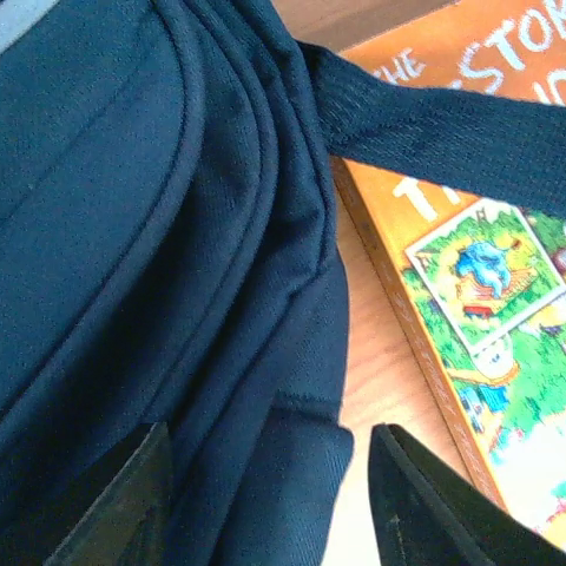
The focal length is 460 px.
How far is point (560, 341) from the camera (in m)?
0.145
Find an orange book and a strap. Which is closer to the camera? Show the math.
Orange book: at (522, 305), depth ≈ 14.4 cm
Strap: at (561, 162), depth ≈ 10.5 cm
Depths: 10.5 < 14.4
Closer: strap
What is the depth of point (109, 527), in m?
0.060
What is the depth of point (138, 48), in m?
0.103
